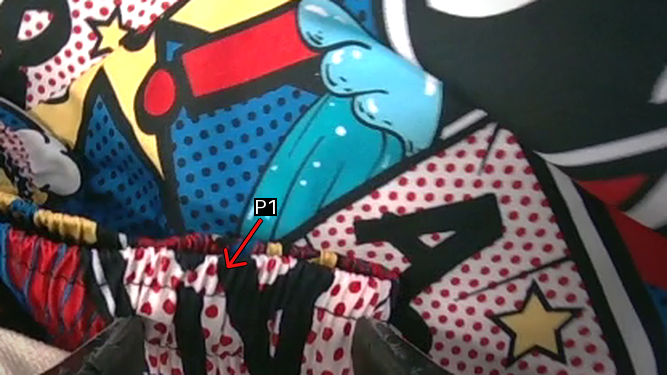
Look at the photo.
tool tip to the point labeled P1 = 2 cm
